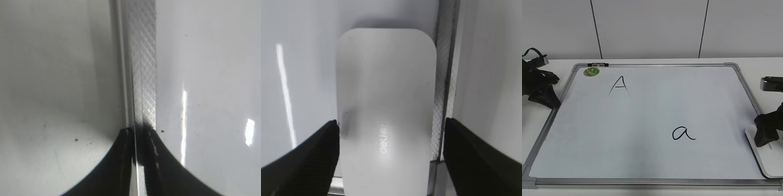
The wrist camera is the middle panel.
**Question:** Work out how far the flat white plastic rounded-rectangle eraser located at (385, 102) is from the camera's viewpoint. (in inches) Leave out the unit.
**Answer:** 4.8

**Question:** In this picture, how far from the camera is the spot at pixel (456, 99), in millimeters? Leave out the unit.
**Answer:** 163

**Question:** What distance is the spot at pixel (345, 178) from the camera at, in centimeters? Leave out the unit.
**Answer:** 13.8

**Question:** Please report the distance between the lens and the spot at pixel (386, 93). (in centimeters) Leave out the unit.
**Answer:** 12.2

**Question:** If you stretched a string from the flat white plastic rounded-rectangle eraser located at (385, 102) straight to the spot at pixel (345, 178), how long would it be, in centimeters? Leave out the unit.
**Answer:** 6.2

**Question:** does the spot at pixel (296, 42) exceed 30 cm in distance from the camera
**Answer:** no

